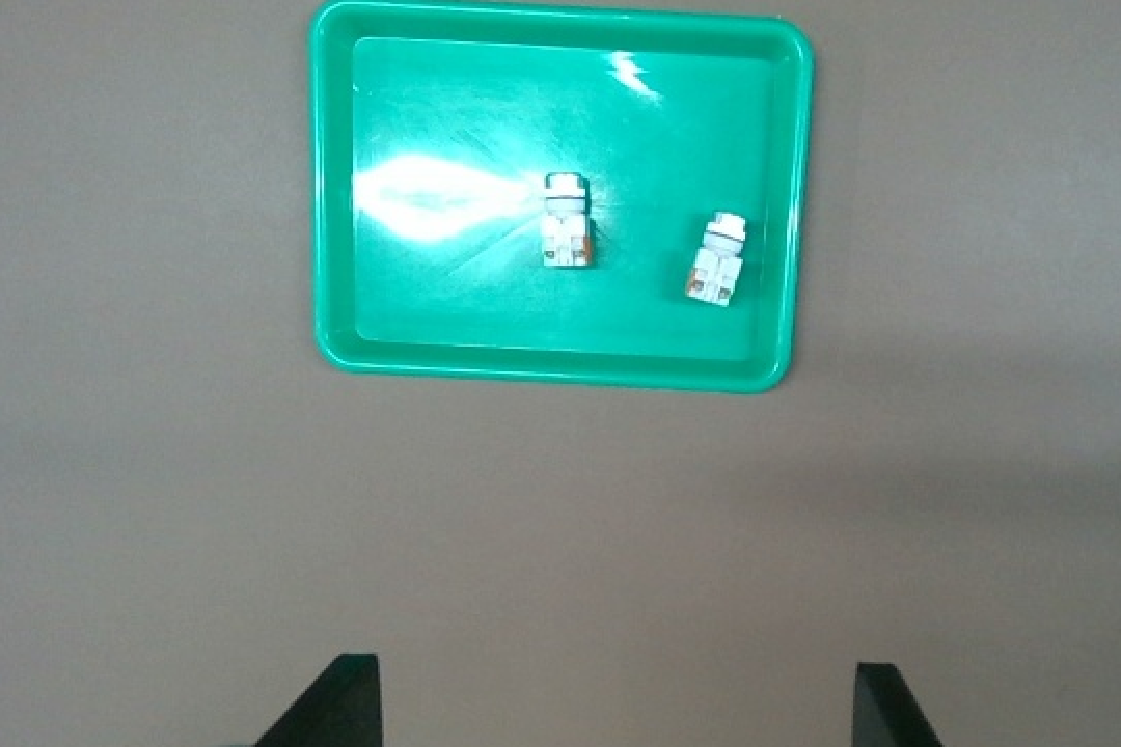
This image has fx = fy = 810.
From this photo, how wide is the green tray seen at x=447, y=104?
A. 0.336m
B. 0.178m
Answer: A.
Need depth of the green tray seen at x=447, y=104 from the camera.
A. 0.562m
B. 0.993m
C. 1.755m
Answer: A.
